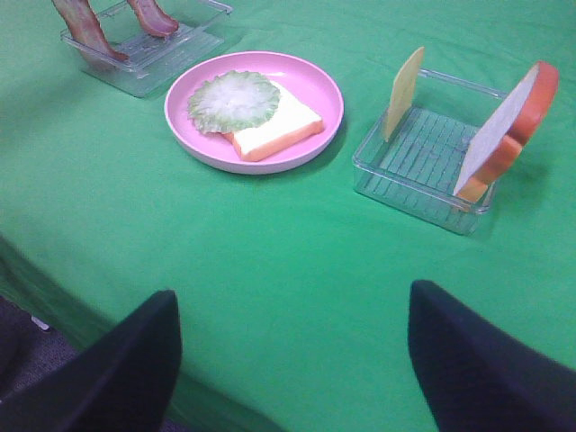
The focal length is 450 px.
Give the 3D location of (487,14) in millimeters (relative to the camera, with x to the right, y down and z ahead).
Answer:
(320, -296, 729)

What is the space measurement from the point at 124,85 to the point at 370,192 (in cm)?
34.6

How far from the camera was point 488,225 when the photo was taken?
0.447 m

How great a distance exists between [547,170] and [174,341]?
0.503 meters

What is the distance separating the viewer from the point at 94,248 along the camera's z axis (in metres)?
0.422

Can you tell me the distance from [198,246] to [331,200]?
14.2 centimetres

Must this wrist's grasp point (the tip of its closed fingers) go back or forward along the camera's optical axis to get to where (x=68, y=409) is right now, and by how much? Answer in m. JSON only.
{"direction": "back", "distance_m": 0.053}

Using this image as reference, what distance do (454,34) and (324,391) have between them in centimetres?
57.0

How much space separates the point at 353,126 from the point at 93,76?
0.344 metres

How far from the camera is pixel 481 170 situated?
42.0 centimetres

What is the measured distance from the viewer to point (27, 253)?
433mm

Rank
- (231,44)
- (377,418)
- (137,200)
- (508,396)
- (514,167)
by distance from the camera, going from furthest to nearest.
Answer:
(231,44) > (514,167) > (137,200) > (377,418) > (508,396)

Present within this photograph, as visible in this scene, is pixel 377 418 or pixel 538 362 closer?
pixel 538 362

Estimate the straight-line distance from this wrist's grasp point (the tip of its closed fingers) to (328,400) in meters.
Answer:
0.247

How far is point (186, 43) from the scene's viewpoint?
64.8 cm

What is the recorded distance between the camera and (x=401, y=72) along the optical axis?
1.596 feet

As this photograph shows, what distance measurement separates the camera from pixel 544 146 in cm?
52.6

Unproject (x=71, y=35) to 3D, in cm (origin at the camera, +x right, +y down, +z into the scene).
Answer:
(-28.8, -21.8, 60.5)

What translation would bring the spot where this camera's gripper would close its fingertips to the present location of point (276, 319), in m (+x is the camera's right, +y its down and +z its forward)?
(-0.010, 0.070, 0.256)

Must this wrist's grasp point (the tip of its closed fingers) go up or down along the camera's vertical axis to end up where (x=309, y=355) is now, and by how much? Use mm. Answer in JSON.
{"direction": "down", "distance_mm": 93}

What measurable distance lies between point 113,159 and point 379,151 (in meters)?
0.295

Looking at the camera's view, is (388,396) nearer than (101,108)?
Yes

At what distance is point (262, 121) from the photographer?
19.98 inches

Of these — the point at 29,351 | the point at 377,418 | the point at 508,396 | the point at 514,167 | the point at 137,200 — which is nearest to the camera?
the point at 508,396

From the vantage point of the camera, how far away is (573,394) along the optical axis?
69mm

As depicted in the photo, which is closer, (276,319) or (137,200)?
(276,319)

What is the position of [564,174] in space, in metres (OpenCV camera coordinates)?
(0.303, -0.027, 0.497)
